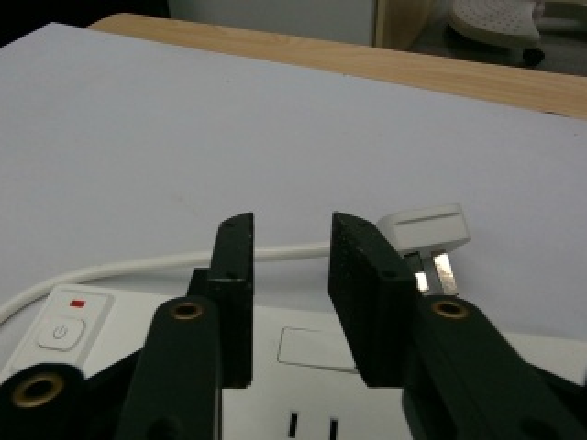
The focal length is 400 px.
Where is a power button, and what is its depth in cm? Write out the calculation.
Location: (63, 329)
Endpoints: (58, 348), (63, 317)
Apparent span = √((63 − 58)² + (348 − 317)²) = 31 px
True span ≈ 1.2 cm
Depth = focal length × true span ÷ apparent span = 400 × 1.2 ÷ 31 = 15.5 cm
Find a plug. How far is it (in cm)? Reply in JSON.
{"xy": [428, 231], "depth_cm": 16.3}
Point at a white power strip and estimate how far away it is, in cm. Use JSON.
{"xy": [309, 400], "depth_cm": 13.0}
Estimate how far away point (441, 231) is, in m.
0.16
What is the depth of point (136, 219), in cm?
23.6
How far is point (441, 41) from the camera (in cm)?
161.6
